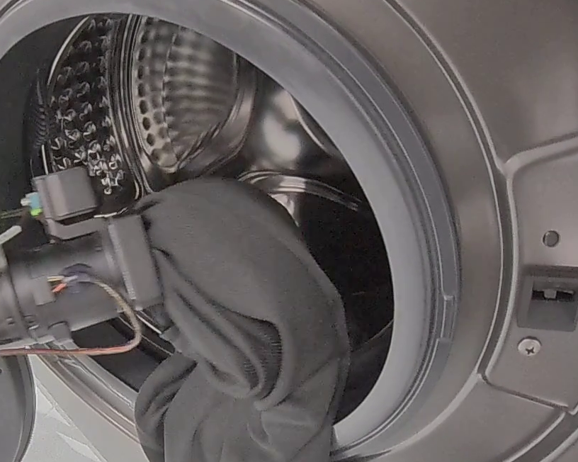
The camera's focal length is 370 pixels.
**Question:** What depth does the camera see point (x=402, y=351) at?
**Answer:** 146 mm

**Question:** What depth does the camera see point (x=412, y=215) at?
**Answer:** 121 mm

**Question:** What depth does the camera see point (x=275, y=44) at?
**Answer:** 108 mm

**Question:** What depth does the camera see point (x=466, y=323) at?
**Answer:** 131 mm

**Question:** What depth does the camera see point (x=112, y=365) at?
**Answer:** 291 mm

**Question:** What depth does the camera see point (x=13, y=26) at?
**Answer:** 125 mm

